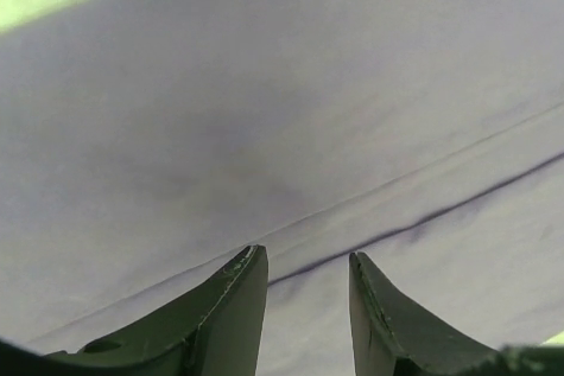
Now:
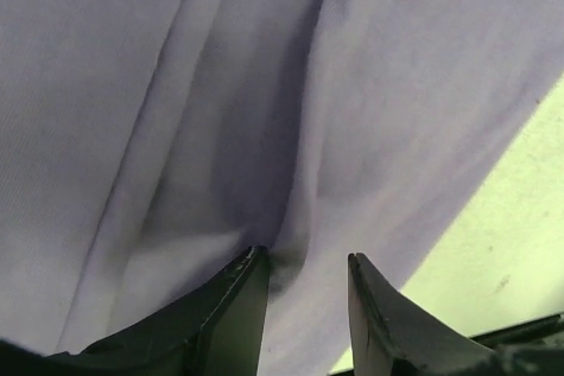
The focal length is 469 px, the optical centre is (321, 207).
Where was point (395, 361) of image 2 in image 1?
on the gripper
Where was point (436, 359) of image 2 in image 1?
on the gripper
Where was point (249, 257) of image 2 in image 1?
on the gripper
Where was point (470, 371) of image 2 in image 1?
on the gripper
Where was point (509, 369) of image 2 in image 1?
on the gripper
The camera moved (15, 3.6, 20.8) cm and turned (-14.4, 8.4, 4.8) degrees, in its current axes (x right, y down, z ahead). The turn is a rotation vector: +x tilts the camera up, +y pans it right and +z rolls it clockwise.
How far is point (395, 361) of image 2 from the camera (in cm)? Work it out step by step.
Same point in image 1: it moves with the camera, so can't triangulate
Estimated depth ~ 6.5 cm
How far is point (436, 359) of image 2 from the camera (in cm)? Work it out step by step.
Same point in image 1: it moves with the camera, so can't triangulate
Estimated depth ~ 6.7 cm
